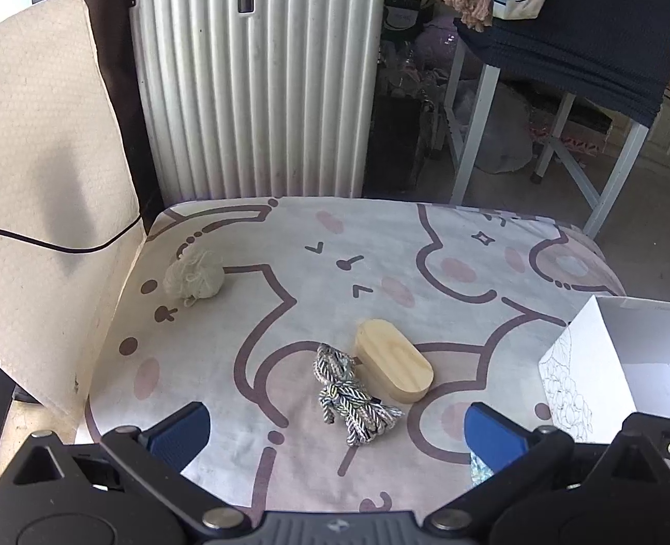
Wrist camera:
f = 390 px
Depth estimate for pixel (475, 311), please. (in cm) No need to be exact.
about 43 cm
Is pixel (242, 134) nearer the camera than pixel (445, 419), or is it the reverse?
pixel (445, 419)
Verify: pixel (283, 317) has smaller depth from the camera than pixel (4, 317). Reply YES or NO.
NO
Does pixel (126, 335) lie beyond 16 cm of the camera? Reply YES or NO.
YES
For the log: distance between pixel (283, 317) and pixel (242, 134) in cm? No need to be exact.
about 29 cm
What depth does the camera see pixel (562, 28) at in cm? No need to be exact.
about 43 cm
